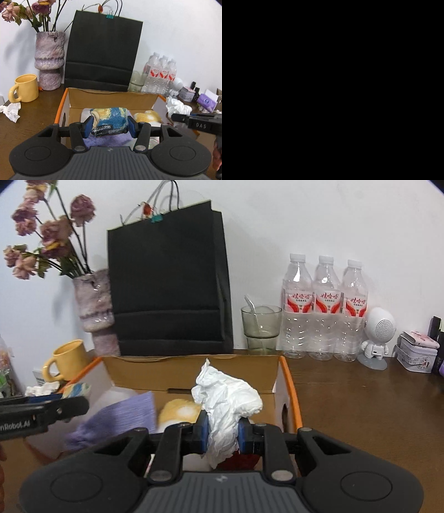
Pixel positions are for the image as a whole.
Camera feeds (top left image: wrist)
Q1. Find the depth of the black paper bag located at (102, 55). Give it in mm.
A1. Roughly 350 millimetres from the viewpoint.

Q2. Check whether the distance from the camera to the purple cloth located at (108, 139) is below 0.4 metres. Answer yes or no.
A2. yes

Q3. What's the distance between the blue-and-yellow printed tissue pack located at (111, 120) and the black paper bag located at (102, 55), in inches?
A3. That's roughly 11.0 inches.

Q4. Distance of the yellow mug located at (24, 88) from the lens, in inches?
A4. Around 10.1 inches.

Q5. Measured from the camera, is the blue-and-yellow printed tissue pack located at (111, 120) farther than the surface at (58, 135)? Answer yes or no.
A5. yes

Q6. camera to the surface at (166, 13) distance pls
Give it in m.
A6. Approximately 0.371 metres.

